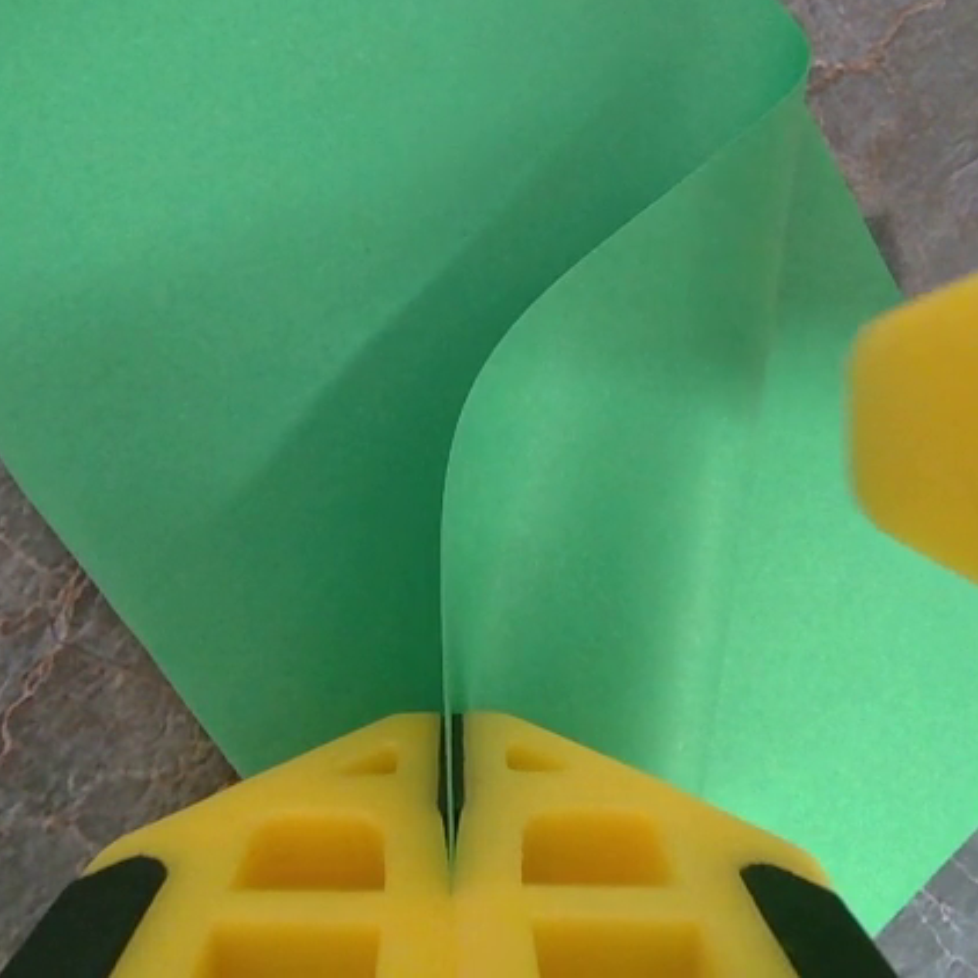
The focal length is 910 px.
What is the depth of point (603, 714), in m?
0.100
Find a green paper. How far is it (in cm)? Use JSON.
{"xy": [205, 161], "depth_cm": 8.5}
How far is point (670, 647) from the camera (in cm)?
10.3
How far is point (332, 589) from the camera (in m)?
0.091
